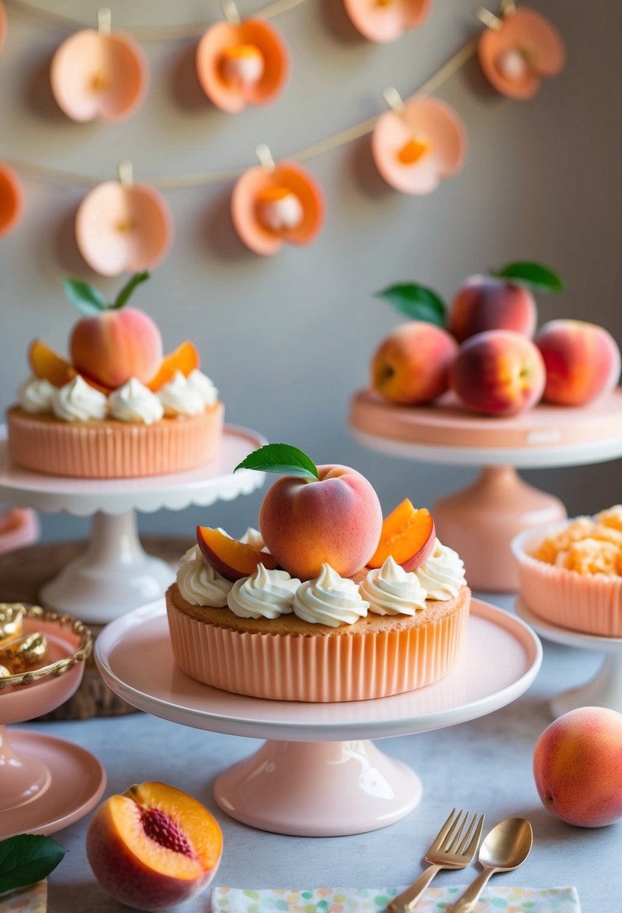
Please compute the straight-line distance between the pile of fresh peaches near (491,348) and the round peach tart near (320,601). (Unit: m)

Roughly 0.40 metres.

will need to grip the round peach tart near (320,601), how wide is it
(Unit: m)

Roughly 0.18 metres.

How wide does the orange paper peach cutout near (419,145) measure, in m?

Roughly 0.09 metres.

